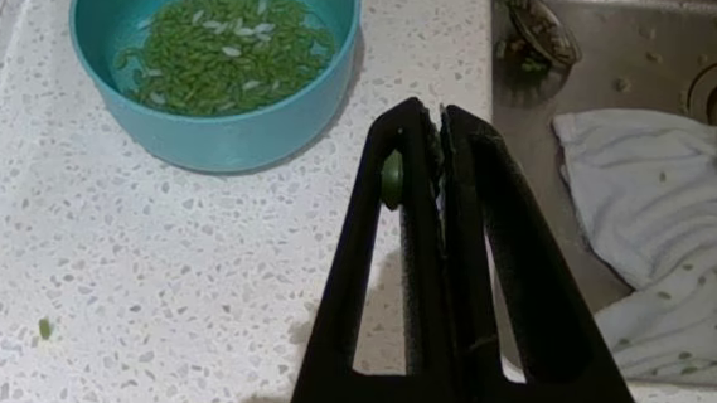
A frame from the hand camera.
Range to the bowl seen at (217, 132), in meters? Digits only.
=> 0.293
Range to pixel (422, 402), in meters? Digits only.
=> 0.081
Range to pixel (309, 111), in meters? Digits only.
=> 0.304
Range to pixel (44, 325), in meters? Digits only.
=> 0.306
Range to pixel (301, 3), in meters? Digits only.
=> 0.367
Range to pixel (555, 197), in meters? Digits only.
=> 0.595
